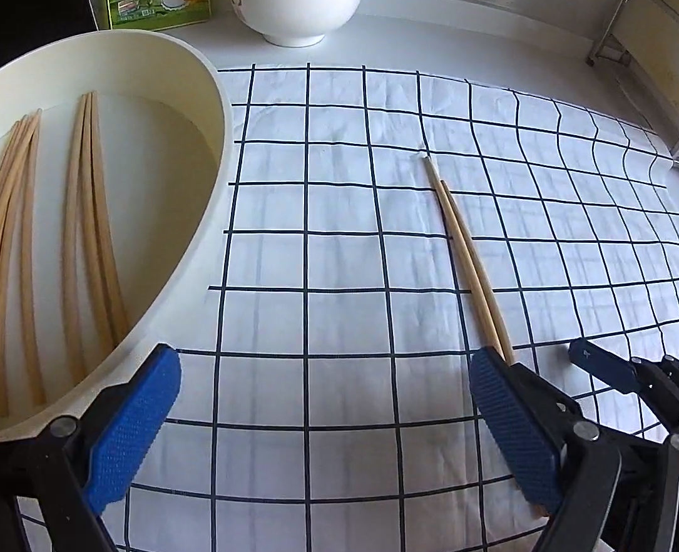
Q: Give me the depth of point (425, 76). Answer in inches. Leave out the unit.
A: 11.4
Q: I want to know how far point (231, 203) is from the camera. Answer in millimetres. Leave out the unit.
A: 238
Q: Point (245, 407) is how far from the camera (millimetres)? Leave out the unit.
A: 184
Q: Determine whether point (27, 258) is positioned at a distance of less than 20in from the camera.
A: Yep
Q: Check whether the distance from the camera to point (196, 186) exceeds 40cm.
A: Nope
